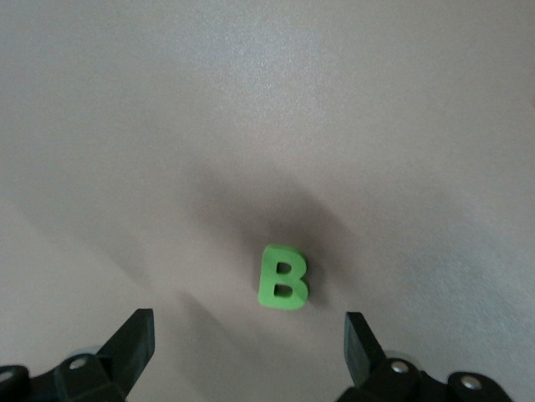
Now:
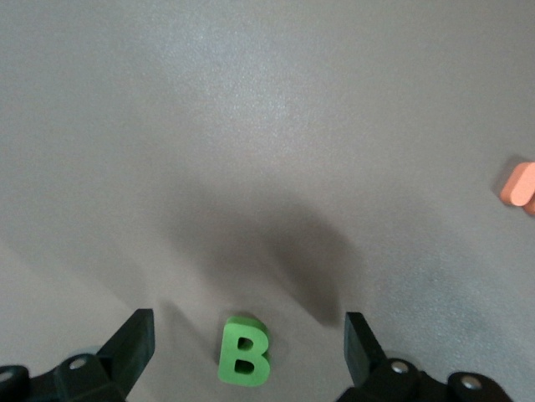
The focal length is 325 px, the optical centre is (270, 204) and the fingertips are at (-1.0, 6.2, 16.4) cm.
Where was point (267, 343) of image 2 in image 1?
[305, 267]
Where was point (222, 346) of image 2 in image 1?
[262, 271]
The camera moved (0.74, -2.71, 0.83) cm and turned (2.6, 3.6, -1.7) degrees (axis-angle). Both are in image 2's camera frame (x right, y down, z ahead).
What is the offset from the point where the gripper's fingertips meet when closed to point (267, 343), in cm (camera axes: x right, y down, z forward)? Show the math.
Match in image 1: (305, 267)
Lens distortion: small
Corrected for the turn = (305, 267) rotated by (-2.6, -3.6, 1.7) degrees = (283, 283)
Shift in y = 283 − 343 = -60 px
Pixels from centre = 283 − 204 = 79 px
Depth = (focal length × move down − pixels from centre × move ahead) / shift = (325 × (-2.71) − 79 × 0.83) / (-60) = (-880.75 − 65.57) / (-60) = -946.32 / (-60) = 15.8 cm
Right of the camera = (x − centre x) × depth / focal length = (267 − 270) × 15.8 / 325 = -0.1 cm
Down from the camera = (y − centre y) × depth / focal length = (343 − 204) × 15.8 / 325 = 6.8 cm
From the fingertips = (right, down, depth) − fingertips = (-0.1, 6.8, 15.8) − (-1.0, 6.2, 16.4) = (0.9, 0.6, -0.6) cm
Between the fingers? yes
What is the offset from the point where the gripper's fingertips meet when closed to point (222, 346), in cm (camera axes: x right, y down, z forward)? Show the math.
Match in image 1: (262, 271)
Lens distortion: small
Corrected for the turn = (262, 271) rotated by (-2.6, -3.6, 1.7) degrees = (239, 286)
Shift in y = 286 − 346 = -60 px
Pixels from centre = 286 − 204 = 82 px
Depth = (focal length × move down − pixels from centre × move ahead) / shift = (325 × (-2.71) − 82 × 0.83) / (-60) = (-880.75 − 68.06) / (-60) = -948.81 / (-60) = 15.8 cm
Right of the camera = (x − centre x) × depth / focal length = (222 − 270) × 15.8 / 325 = -2.3 cm
Down from the camera = (y − centre y) × depth / focal length = (346 − 204) × 15.8 / 325 = 6.9 cm
From the fingertips = (right, down, depth) − fingertips = (-2.3, 6.9, 15.8) − (-1.0, 6.2, 16.4) = (-1.3, 0.7, -0.6) cm
Between the fingers? yes
